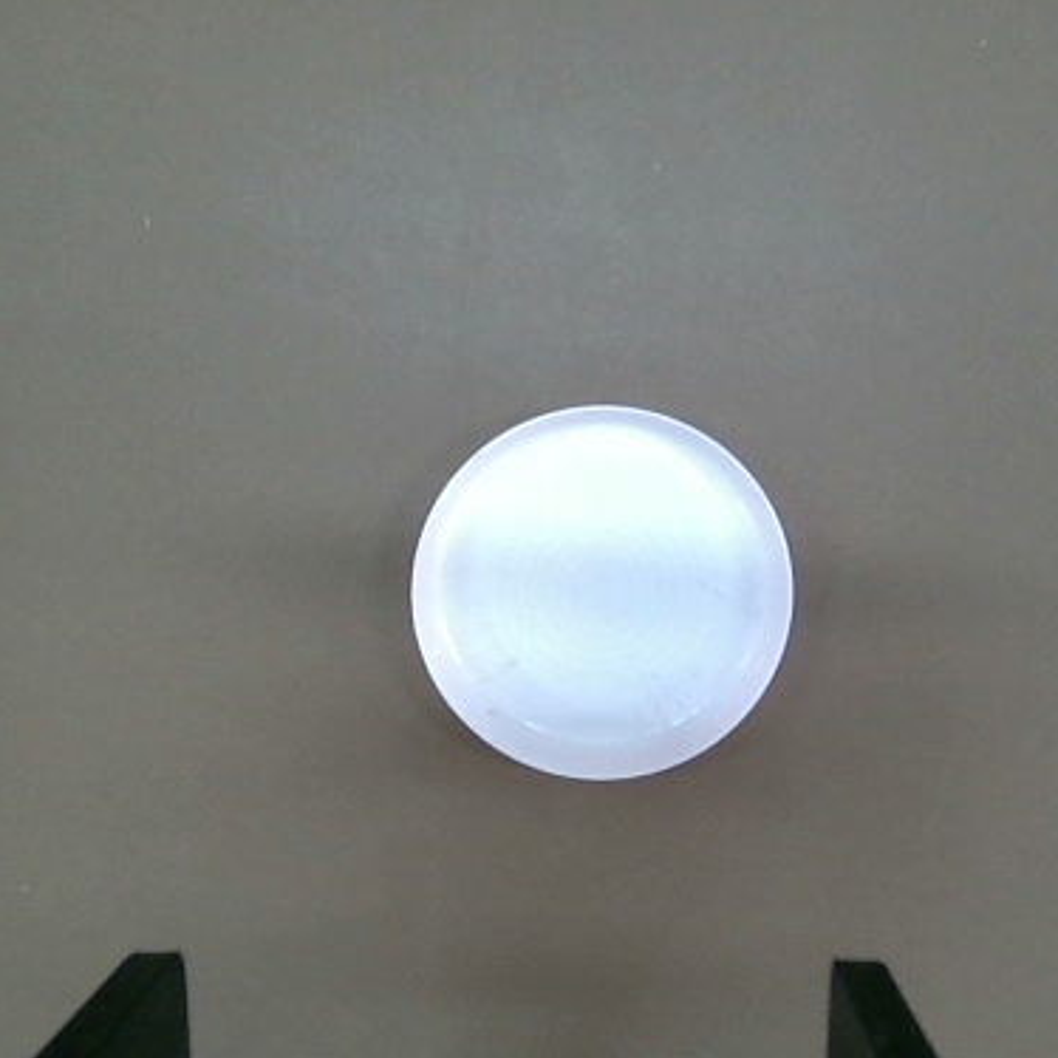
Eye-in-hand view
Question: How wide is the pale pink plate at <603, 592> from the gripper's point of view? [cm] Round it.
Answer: About 19 cm

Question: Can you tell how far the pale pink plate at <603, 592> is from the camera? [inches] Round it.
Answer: About 21 in

